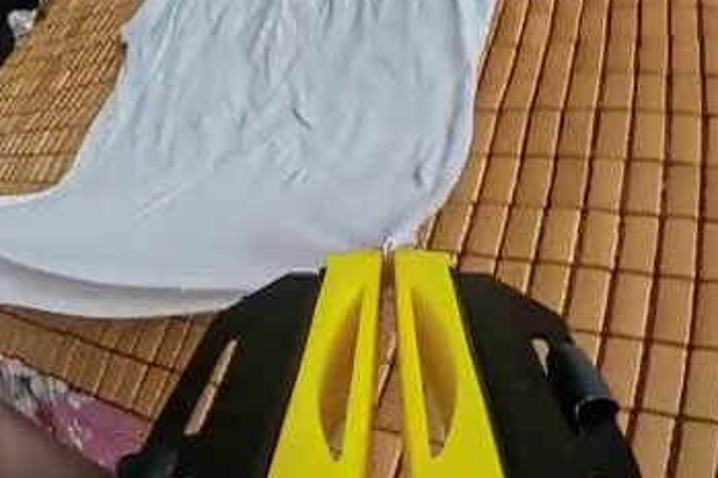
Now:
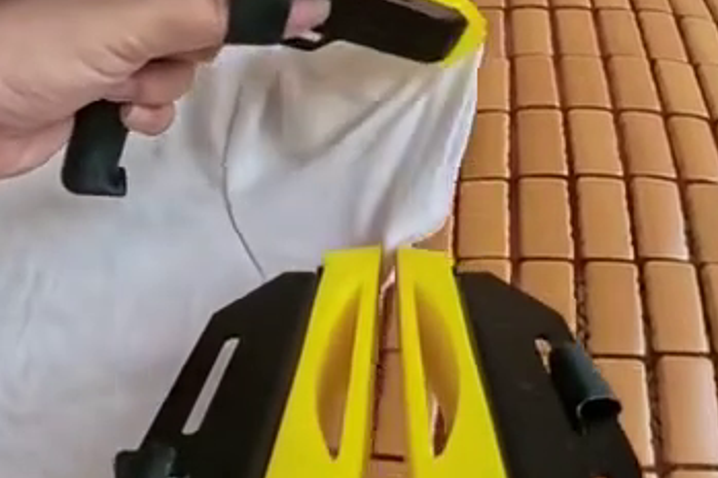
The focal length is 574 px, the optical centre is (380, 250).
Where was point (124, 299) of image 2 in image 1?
[409, 67]
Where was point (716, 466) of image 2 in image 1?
[699, 119]
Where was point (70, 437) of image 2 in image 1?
[382, 123]
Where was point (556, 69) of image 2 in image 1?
out of view
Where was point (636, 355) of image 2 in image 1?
[663, 75]
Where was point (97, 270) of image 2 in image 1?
[392, 57]
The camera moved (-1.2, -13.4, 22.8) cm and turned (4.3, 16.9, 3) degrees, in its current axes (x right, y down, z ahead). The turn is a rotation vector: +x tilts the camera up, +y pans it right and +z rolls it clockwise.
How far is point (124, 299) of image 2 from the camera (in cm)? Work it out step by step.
Match in image 1: (409, 67)
Lens distortion: too large to triangulate
Estimated depth ≈ 22.8 cm
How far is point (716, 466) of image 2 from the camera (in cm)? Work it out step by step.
Match in image 1: (699, 119)
Lens distortion: too large to triangulate
Estimated depth ≈ 15.8 cm
